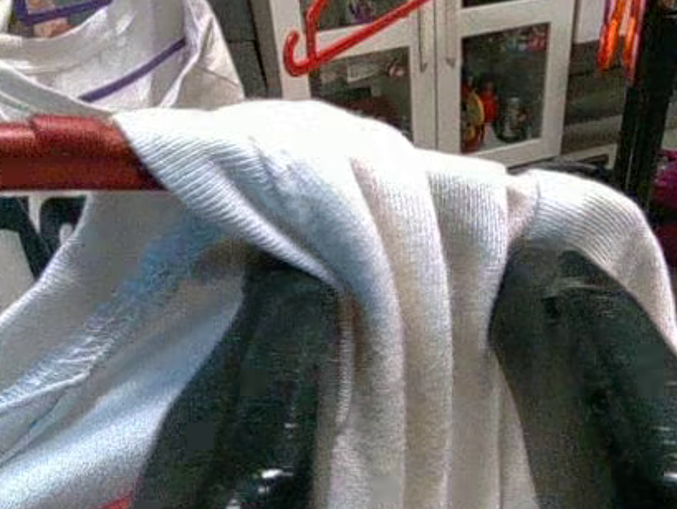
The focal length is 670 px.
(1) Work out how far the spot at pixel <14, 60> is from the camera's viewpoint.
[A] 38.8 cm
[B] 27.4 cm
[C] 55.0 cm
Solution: [A] 38.8 cm
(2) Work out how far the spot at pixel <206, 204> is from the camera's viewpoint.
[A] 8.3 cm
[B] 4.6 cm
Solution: [A] 8.3 cm
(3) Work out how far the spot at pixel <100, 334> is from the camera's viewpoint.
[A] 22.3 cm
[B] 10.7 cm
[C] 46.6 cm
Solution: [B] 10.7 cm
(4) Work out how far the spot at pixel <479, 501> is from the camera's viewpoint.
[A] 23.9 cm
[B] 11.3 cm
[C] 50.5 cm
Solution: [B] 11.3 cm
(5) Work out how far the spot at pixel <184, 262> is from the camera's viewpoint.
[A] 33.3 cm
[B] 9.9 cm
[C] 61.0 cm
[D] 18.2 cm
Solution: [B] 9.9 cm
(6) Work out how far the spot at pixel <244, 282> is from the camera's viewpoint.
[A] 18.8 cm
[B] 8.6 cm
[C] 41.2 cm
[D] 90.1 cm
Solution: [B] 8.6 cm
